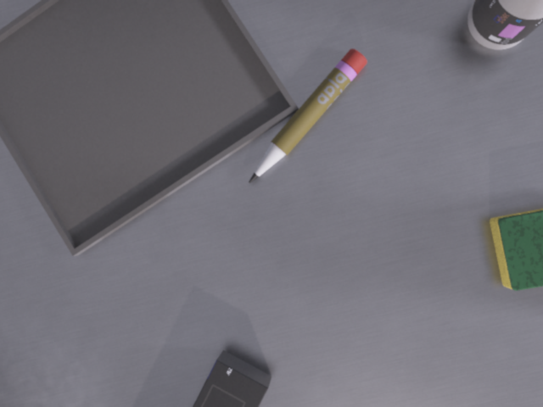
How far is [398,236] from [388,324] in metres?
0.071

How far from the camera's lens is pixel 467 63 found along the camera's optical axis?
521 mm

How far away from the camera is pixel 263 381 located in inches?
19.70

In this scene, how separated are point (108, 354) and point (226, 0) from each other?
31.4 cm

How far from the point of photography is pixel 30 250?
545 mm

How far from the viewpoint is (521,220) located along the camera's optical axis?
487 mm

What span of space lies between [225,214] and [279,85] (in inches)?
4.53

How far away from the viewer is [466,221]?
51.9 centimetres

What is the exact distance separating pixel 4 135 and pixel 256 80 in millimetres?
220

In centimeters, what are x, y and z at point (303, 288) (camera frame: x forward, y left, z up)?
(52.7, -2.6, -7.0)

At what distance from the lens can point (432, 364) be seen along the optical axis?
0.519m

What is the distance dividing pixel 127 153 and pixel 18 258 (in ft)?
0.438

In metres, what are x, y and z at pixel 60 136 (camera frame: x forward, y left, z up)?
(0.542, 0.182, 0.057)

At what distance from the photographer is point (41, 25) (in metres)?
0.545

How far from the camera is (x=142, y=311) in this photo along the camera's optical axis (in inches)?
21.14

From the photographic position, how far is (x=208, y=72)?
1.749 ft

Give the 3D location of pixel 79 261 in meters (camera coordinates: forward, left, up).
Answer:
(0.542, 0.165, -0.050)
